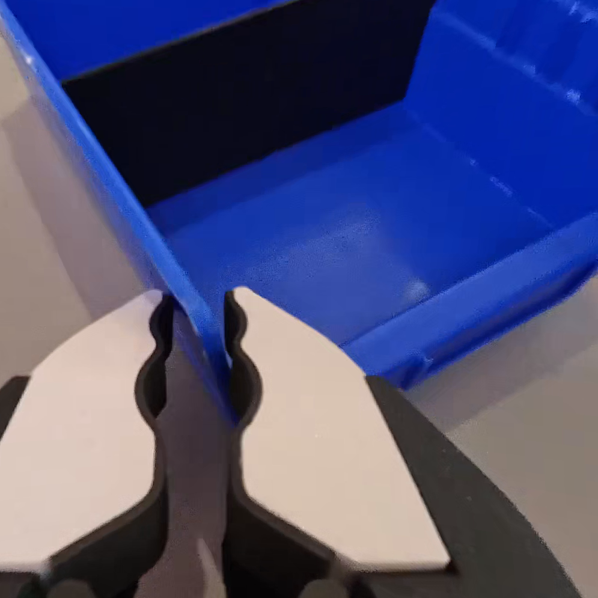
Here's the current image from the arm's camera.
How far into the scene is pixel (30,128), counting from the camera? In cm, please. 27.3 cm
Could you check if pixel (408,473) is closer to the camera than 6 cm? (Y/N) N
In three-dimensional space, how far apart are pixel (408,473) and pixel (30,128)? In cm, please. 29.5 cm
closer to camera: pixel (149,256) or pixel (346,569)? pixel (346,569)
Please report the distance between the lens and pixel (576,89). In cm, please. 23.6 cm
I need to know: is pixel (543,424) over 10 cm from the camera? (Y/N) Y
